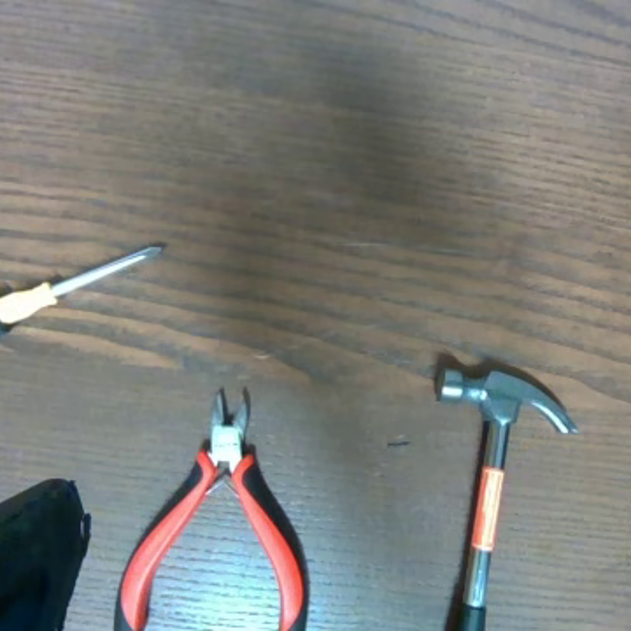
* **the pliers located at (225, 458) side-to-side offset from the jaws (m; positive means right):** -0.060
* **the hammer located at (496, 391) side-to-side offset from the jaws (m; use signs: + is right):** 0.063
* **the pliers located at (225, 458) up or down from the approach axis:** down
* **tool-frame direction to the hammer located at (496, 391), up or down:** down
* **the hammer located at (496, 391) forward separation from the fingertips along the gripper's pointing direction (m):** 0.153
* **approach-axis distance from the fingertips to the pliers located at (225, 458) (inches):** 4.9
